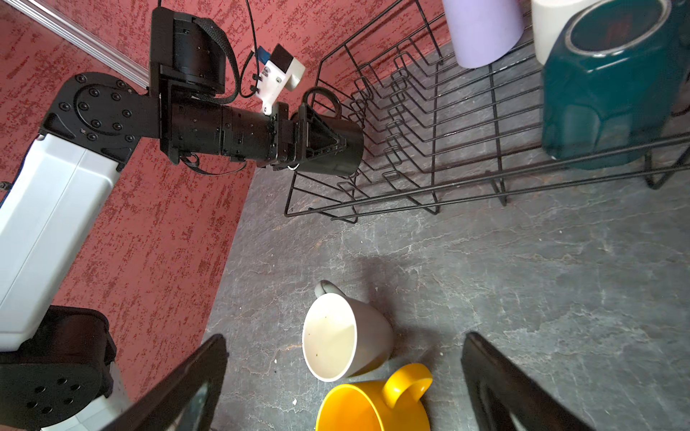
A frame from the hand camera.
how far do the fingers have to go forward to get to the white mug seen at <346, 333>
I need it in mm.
157 millimeters
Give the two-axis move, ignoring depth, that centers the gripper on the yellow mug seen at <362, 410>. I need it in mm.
right 27 millimeters, then down 227 millimeters
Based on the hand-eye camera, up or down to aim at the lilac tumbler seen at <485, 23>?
up
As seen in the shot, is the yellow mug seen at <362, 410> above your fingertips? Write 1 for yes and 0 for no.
0
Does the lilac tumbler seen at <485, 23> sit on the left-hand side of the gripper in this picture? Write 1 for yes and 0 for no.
0
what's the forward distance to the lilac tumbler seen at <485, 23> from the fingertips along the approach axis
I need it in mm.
310 millimeters
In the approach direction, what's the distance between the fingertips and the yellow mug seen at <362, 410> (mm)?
87 millimeters
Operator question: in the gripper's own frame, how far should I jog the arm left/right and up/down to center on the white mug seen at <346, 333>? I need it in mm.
right 10 millimeters, then down 195 millimeters
